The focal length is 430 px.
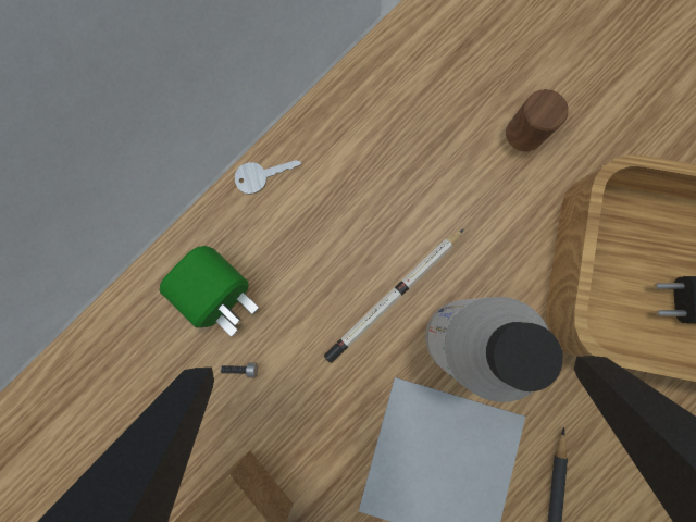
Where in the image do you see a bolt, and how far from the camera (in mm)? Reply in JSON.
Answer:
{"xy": [241, 370], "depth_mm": 314}

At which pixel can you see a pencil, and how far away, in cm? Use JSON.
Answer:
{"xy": [390, 298], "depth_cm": 31.6}

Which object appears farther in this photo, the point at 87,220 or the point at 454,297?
the point at 87,220

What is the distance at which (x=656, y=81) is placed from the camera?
33.4 cm

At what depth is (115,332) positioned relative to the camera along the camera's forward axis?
1.080 ft

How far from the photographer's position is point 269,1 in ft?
2.52

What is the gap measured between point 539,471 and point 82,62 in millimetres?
702

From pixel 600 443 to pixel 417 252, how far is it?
187mm

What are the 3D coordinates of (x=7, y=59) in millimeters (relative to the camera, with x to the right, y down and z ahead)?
(-399, -236, 506)

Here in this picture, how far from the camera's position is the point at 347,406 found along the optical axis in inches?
12.45

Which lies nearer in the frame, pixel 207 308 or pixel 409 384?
pixel 207 308

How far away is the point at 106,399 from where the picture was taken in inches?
12.75

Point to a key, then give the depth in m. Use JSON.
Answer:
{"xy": [258, 175], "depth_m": 0.335}

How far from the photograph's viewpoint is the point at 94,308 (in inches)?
13.06

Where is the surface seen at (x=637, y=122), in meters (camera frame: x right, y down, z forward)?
(0.222, -0.106, 0.331)

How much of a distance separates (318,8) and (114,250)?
69.4 cm

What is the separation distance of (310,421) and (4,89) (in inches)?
21.86

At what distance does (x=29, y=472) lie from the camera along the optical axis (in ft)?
1.05

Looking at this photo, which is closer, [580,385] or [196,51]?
[580,385]

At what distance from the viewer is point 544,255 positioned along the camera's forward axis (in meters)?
0.32

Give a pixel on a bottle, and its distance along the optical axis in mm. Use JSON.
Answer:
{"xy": [494, 347], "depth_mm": 193}

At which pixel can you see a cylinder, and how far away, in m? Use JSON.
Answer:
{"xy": [536, 120], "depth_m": 0.292}

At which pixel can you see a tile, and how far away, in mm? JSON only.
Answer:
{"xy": [440, 458], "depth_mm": 307}
